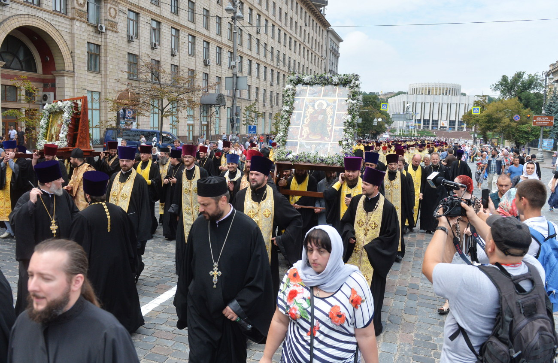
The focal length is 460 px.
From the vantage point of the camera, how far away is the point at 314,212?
846 cm

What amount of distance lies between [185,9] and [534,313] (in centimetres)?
3887

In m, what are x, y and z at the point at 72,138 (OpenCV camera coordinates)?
(-4.97, -1.04, 10.98)

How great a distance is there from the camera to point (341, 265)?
2912 millimetres

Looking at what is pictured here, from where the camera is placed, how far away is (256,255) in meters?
3.93

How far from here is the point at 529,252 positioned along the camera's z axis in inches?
151

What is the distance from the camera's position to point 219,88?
1735 inches

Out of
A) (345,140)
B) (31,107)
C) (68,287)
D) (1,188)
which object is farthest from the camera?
(31,107)

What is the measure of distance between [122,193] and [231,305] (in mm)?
4257

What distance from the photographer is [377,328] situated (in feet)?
18.3

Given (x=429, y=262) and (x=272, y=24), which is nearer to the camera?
(x=429, y=262)

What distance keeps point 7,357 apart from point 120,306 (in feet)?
8.80

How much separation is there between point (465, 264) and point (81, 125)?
10239mm

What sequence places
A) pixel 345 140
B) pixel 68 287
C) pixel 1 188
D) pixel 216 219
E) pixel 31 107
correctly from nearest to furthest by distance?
pixel 68 287
pixel 216 219
pixel 345 140
pixel 1 188
pixel 31 107

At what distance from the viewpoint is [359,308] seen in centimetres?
281

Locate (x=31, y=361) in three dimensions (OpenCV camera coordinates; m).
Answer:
(-1.13, 0.83, 2.09)

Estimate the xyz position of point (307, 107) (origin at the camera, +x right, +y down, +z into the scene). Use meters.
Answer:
(0.48, -1.24, 7.61)

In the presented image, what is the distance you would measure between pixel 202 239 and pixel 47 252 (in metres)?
1.85

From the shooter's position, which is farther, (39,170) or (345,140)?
(345,140)

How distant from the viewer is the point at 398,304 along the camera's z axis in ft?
22.0

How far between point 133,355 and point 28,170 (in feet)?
30.8

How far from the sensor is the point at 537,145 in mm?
55062
